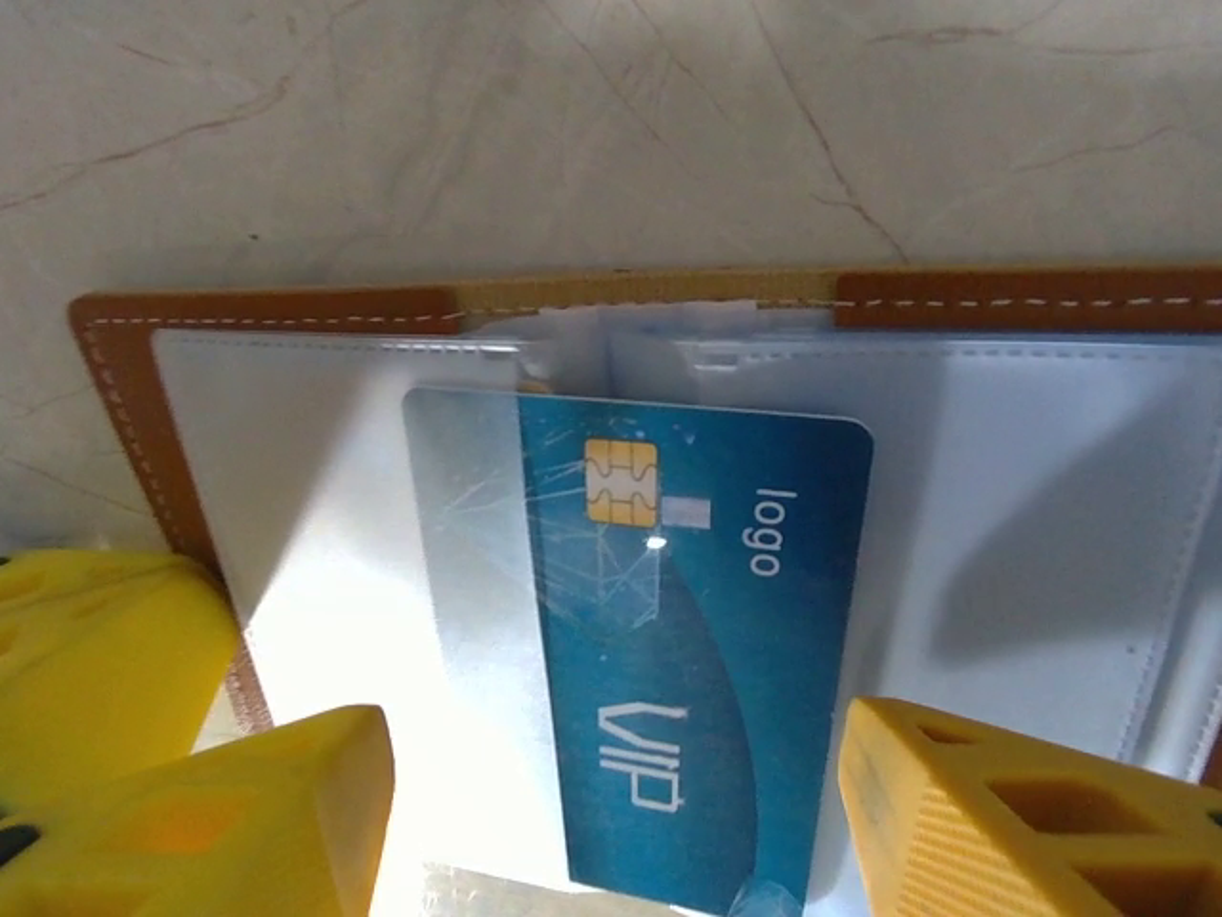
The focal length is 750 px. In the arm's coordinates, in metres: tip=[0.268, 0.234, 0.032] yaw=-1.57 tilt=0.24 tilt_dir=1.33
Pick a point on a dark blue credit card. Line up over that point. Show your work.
Dark blue credit card: pixel (716, 633)
Spot straight below the gripper: (634, 678)
Offset right in the image ~ 0.011 m
Offset up in the image ~ 0.010 m
Image right, in the arm's axes = (cos(yaw), sin(yaw)) = (cos(-1.57), sin(-1.57)) = (0.001, -1.000)
Image up, in the arm's axes = (-sin(yaw), cos(yaw)) = (1.000, 0.001)
Move = offset right * image right + offset up * image up = 0.011 * (0.001, -1.000) + 0.010 * (1.000, 0.001) = (0.010, -0.011) m
Goal = tip + move = (0.268, 0.234) + (0.010, -0.011) = (0.278, 0.223) m
Distance to move = sqrt(0.010**2 + (-0.011)**2) = 0.015 m
Lined up already (within 0.02 m)? 0.015 < 0.02, so yes
